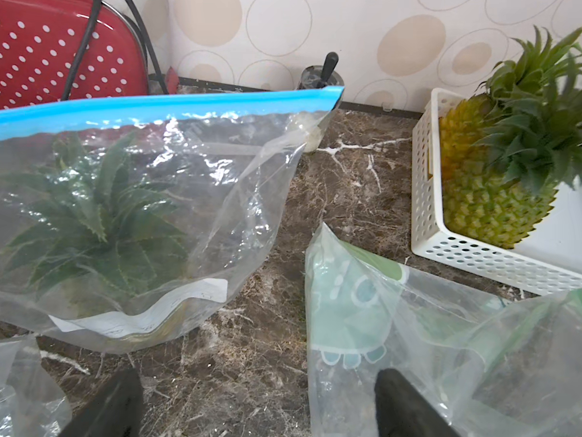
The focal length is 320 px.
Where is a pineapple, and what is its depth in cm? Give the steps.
Location: (511, 135)
Endpoints: (479, 93), (573, 185)
Size in the image = sqrt((573 - 479)**2 + (185 - 93)**2) = 132 px
True size ~ 15.5 cm
Depth = focal length * true size / size in the image = 320 * 15.5 / 132 = 37.6 cm
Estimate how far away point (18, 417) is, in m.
0.232
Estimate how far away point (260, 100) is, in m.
0.158
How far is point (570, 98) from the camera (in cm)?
35.6
